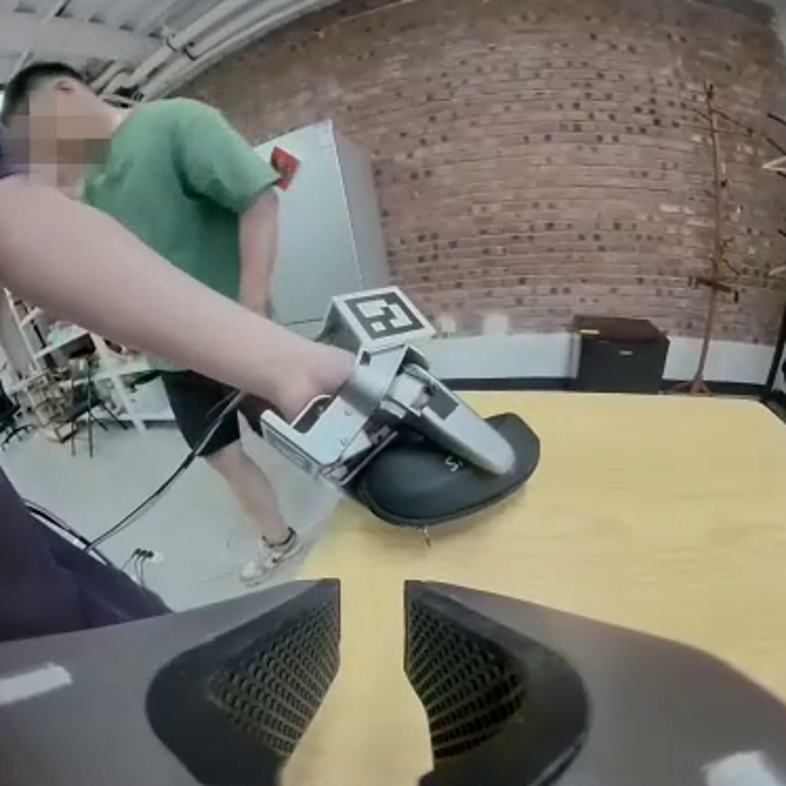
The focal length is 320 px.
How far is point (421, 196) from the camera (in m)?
1.502
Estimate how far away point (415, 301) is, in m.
1.836
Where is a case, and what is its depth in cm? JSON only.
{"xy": [461, 480], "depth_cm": 21.7}
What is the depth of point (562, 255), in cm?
143.1
